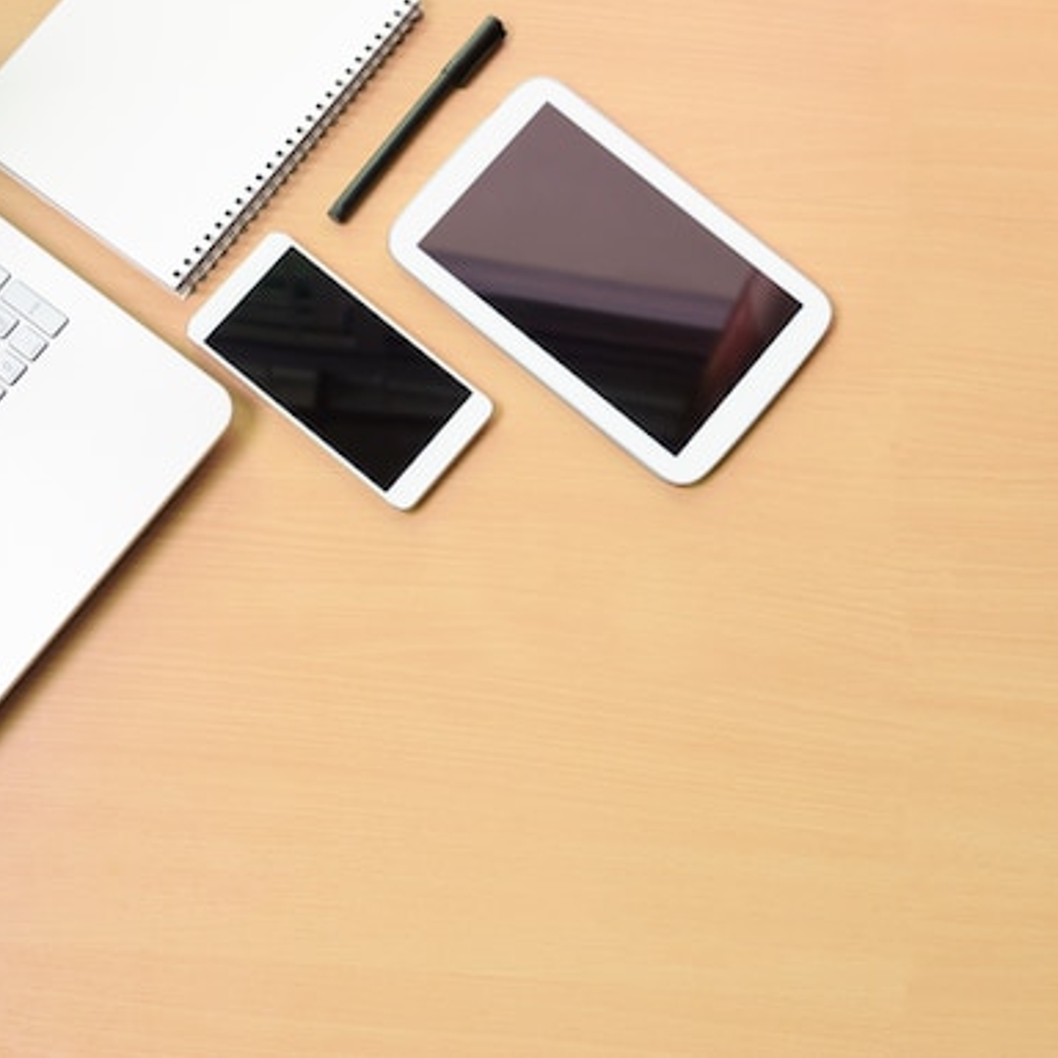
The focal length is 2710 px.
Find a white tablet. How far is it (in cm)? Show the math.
Location: (613, 279)
Edge pixels: (453, 158), (767, 400)
Size in pixels = √((767 − 453)² + (400 − 158)²) = 396 px
Physical size ≈ 19.5 cm
Depth = focal length × physical size / size in pixels = 2710 × 19.5 / 396 = 133.4 cm
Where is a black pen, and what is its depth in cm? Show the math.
Location: (422, 111)
Edge pixels: (332, 216), (500, 23)
Size in pixels = √((500 − 332)² + (216 − 23)²) = 256 px
Physical size ≈ 12.9 cm
Depth = focal length × physical size / size in pixels = 2710 × 12.9 / 256 = 136.6 cm
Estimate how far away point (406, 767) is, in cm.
130.2
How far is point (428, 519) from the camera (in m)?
1.325
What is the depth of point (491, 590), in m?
1.318
